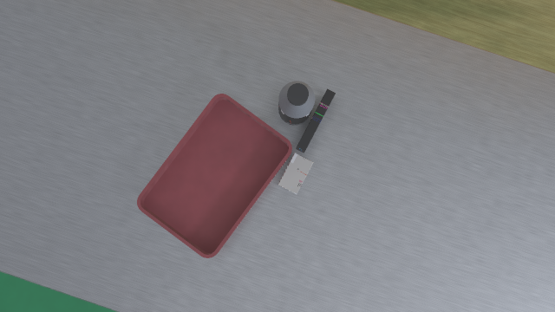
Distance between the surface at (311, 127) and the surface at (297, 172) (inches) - 3 inches
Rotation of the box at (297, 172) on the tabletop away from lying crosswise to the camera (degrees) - 62°
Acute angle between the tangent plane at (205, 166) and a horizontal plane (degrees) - 0°
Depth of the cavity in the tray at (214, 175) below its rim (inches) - 1 inch
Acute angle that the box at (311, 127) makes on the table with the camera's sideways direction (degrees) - 62°
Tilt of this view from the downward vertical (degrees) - 4°
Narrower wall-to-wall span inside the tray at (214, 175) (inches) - 6 inches
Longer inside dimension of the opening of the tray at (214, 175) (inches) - 9 inches
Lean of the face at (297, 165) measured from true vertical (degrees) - 90°
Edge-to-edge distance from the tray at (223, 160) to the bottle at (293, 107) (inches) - 1 inch
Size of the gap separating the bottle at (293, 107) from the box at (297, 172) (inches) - 2 inches
